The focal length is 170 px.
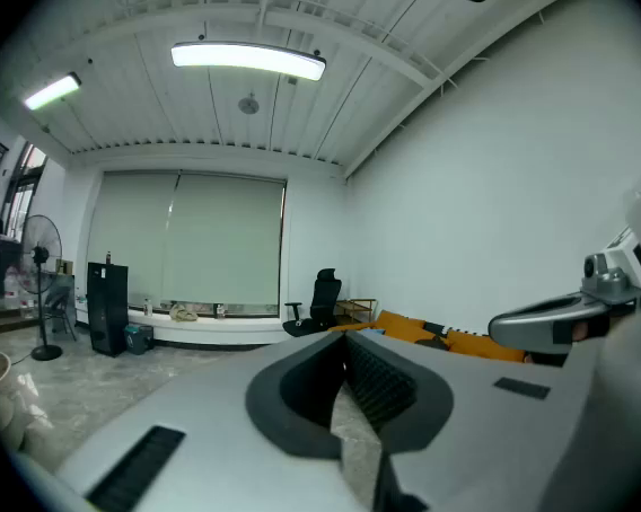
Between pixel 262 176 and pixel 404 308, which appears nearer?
pixel 404 308

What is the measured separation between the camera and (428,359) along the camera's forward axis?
0.061 m

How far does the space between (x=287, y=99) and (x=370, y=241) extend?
1.974m

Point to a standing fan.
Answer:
[41, 244]

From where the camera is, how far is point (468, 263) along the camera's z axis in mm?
935

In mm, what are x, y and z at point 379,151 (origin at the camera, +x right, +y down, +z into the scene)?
(785, -1432, 2001)

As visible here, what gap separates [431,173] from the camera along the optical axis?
1239 mm

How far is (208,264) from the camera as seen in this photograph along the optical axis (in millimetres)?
2250

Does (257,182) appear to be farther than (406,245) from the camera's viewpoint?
Yes

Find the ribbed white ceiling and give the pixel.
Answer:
(347,6)

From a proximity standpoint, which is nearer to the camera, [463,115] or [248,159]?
[463,115]

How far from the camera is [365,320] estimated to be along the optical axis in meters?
2.075

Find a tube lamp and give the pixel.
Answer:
(248,61)

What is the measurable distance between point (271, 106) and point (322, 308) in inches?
98.22

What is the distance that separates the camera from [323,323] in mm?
2108

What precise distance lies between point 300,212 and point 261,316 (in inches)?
65.67

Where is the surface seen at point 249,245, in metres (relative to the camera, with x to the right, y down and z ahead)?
(-1.040, -0.152, 2.447)

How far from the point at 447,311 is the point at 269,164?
112.38 inches

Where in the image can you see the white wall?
(518, 165)

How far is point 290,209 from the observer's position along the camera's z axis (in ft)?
8.225

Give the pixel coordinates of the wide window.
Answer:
(190, 244)

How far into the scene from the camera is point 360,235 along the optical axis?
2397mm
